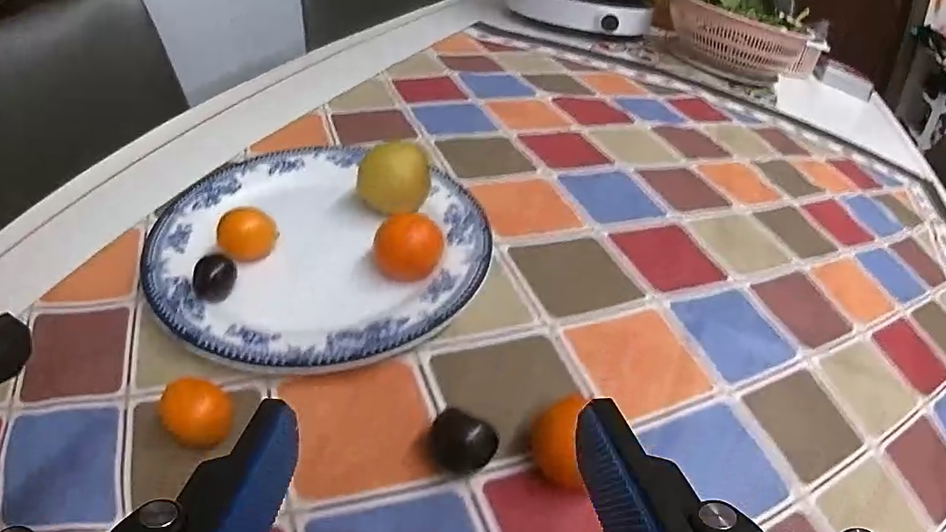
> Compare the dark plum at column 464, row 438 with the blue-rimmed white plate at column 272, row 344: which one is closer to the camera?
The dark plum is closer.
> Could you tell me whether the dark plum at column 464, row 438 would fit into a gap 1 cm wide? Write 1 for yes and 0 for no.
0
